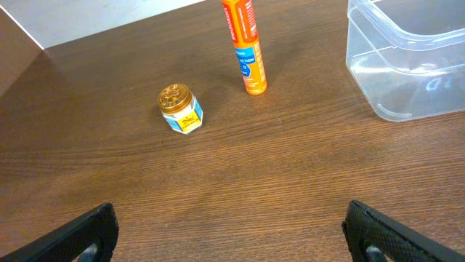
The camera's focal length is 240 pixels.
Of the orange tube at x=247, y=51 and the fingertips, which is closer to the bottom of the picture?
The fingertips
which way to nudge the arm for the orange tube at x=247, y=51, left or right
Right
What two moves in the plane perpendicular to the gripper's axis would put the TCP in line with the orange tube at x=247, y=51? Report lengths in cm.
Right: 1.5 cm, up: 3.8 cm
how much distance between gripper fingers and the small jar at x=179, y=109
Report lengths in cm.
~18.7 cm
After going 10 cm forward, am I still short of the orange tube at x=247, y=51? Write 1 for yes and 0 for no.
1
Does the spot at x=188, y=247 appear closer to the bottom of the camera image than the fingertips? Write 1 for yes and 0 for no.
1
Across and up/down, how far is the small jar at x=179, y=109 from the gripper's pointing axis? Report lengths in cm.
Left: 5.9 cm, down: 2.1 cm
